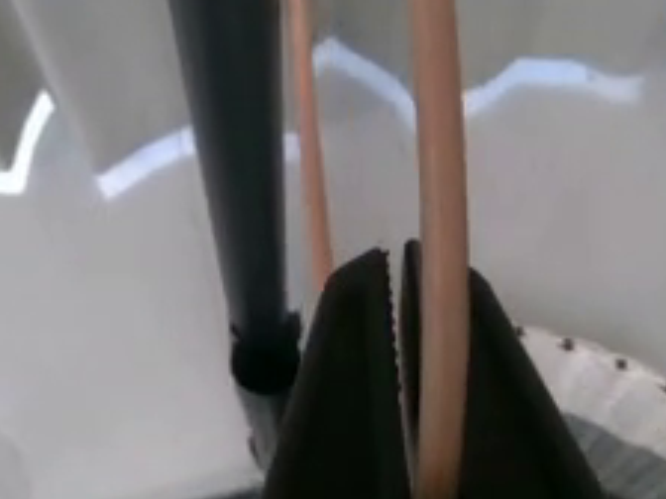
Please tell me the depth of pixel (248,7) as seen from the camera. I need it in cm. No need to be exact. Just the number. 17
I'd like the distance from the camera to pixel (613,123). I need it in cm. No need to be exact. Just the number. 125
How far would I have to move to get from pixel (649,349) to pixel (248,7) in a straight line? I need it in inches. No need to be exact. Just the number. 41
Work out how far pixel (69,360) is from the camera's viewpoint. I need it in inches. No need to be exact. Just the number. 43
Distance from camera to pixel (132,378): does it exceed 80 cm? Yes
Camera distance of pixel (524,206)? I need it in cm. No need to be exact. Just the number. 120
